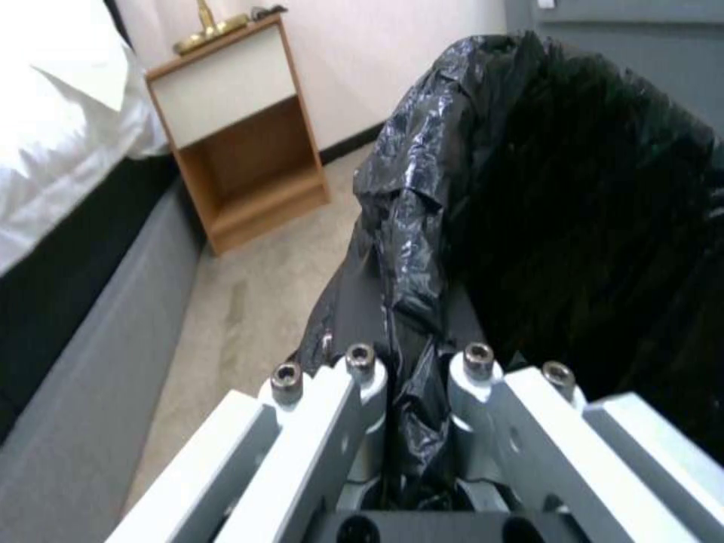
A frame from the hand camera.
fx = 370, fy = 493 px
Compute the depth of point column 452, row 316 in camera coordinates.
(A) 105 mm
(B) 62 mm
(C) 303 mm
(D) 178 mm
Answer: (A)
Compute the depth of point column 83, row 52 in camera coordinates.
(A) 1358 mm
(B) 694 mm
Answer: (B)
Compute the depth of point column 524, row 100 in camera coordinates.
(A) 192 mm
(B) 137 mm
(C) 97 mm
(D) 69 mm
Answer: (B)
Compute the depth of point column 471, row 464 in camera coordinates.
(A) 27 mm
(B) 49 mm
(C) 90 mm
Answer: (C)
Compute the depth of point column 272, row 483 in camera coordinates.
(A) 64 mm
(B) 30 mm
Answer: (A)
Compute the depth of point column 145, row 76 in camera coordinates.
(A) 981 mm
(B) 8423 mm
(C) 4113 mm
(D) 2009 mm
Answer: (A)
